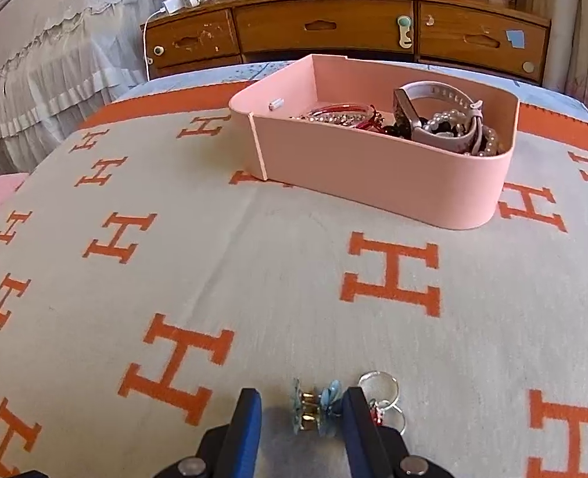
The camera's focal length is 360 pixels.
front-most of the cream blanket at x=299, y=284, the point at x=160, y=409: the point at x=160, y=409
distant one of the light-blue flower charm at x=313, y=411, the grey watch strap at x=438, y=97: the grey watch strap
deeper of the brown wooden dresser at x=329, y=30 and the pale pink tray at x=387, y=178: the brown wooden dresser
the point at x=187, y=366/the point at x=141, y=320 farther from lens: the point at x=141, y=320
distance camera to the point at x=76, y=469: 0.109 m
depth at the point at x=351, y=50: 0.873 m
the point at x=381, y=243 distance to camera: 0.178 m
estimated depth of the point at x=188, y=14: 0.900 m
